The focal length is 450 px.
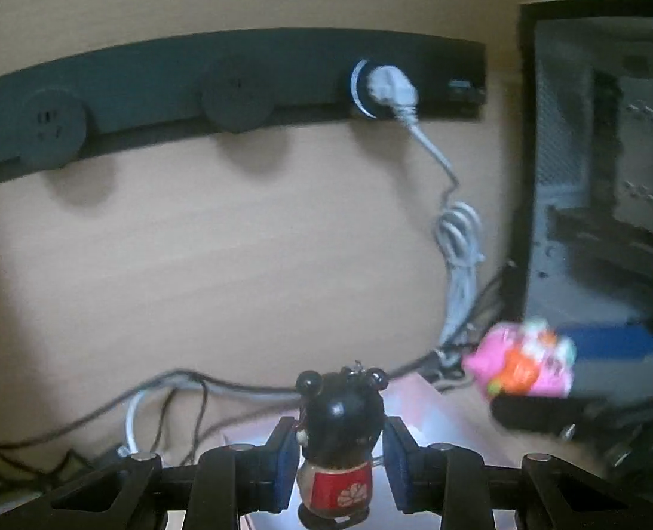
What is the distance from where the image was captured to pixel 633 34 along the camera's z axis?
263mm

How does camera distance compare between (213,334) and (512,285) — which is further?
(512,285)

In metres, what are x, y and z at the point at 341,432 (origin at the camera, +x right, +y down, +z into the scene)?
(0.004, 0.047, 0.121)

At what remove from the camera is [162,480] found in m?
0.086

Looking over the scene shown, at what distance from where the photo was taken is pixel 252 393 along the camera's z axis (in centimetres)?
41.5

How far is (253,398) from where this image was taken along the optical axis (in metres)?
0.424

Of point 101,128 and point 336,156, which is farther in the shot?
point 336,156

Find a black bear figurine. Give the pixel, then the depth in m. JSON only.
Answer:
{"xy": [339, 450], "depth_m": 0.121}

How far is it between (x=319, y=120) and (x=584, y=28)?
0.257 m

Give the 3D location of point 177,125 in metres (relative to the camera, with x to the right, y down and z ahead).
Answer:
(-0.122, -0.117, 0.343)

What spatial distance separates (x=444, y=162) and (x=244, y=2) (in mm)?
226

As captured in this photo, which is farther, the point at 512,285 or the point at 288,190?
the point at 512,285

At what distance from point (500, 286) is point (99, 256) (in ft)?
1.415

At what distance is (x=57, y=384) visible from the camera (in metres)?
0.347

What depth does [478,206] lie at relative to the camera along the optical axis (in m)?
0.491

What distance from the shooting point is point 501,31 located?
438 mm

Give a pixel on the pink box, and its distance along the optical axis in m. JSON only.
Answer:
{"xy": [420, 403], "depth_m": 0.408}

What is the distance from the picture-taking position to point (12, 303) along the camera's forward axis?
0.315 meters

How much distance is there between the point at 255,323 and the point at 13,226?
0.242 metres
